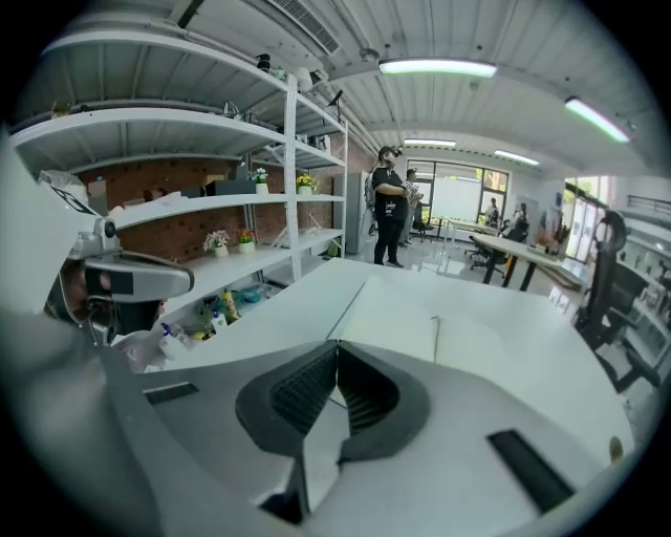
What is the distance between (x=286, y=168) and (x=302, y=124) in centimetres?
91.9

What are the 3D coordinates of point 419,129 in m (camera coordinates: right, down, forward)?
(1.747, -2.865, 2.514)

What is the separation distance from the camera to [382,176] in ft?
5.232

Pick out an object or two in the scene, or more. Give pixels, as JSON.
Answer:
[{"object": "black chair", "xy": [612, 287]}]

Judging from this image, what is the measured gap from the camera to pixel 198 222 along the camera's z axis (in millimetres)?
1038

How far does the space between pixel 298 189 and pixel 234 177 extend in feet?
2.138

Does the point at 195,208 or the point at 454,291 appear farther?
the point at 195,208

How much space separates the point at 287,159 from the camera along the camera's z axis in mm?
975

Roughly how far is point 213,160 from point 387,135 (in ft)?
14.067

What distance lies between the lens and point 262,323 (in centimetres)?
27.2

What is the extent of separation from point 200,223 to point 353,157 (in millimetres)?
3704

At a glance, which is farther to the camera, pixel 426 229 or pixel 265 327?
pixel 426 229

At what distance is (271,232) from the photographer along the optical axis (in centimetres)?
179.7

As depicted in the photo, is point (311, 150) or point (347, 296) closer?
point (347, 296)

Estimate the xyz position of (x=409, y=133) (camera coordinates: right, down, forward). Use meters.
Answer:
(1.802, -3.281, 3.087)

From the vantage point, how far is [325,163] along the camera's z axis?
64.83 inches

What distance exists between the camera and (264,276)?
5.547 ft

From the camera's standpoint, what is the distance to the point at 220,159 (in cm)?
104.5
